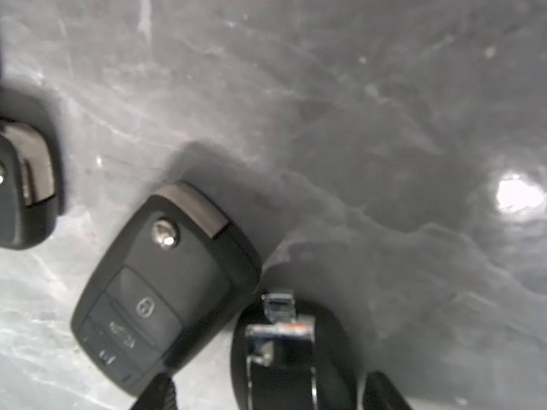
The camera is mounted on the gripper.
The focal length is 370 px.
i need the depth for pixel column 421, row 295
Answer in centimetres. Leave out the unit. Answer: 8.8
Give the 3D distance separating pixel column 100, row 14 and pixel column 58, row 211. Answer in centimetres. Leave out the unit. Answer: 5.6
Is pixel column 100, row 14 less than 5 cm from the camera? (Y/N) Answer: N
